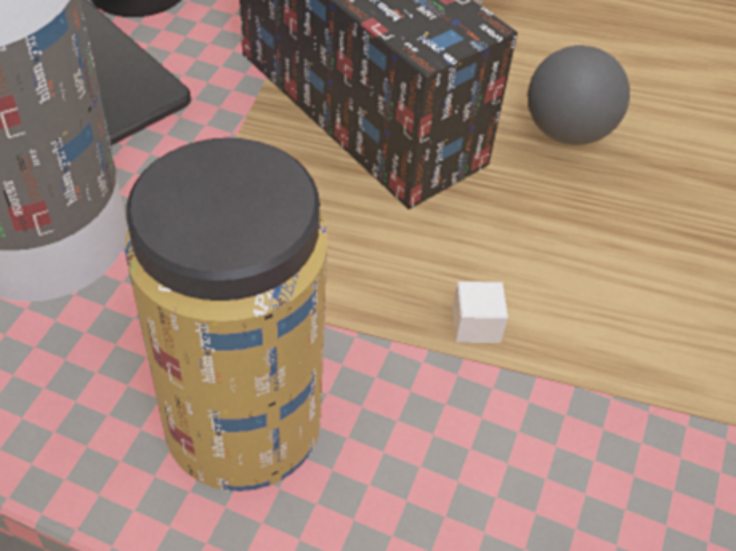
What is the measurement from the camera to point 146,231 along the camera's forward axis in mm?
301

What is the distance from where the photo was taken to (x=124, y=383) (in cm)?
43.9

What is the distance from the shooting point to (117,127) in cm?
53.5

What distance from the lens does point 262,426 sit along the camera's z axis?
0.364m

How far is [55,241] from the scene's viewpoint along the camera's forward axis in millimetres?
437

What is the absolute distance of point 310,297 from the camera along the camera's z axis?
1.062ft

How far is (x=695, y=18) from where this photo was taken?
2.101 feet

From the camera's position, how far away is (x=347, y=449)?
1.395 ft

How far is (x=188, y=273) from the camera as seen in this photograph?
0.293 m
